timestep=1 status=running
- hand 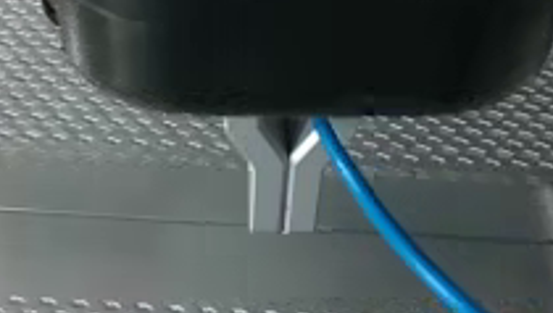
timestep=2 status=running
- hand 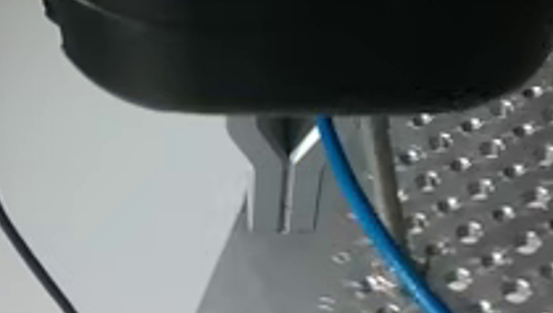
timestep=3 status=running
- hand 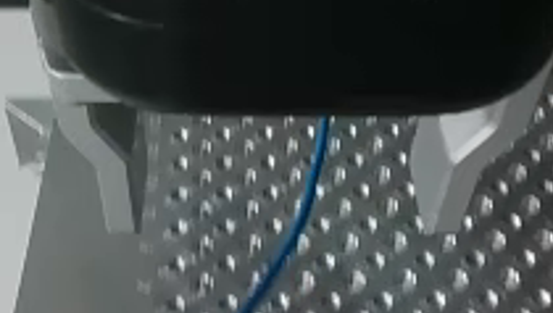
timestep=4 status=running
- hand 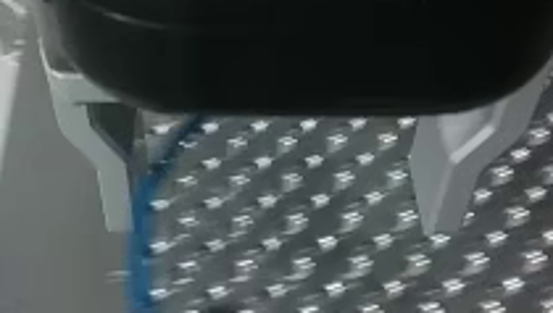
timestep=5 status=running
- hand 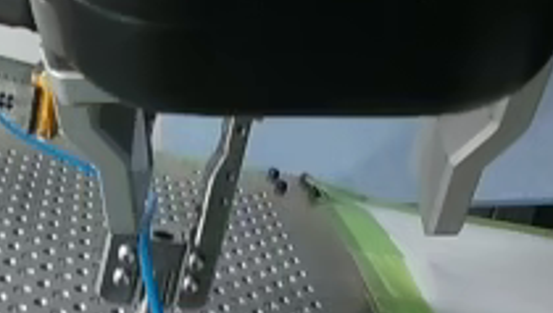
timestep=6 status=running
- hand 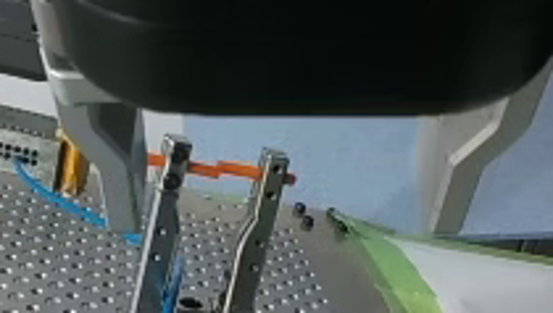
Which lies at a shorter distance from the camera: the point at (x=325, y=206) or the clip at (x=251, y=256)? Closer: the clip at (x=251, y=256)
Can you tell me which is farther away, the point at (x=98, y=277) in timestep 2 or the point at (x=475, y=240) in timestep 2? The more distant is the point at (x=98, y=277) in timestep 2.
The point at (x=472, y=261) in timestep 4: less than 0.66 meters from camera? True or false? true
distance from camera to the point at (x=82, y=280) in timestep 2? Looks like 1.132 meters.
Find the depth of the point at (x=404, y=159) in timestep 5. Roughly 0.815 meters.
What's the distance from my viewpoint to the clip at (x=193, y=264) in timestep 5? Roughly 0.219 meters.
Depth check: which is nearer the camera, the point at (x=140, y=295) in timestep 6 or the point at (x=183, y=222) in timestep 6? Closer: the point at (x=140, y=295) in timestep 6
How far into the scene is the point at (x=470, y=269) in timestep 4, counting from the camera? Roughly 0.285 meters from the viewpoint.
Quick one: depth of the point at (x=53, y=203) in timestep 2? Roughly 1.230 meters.
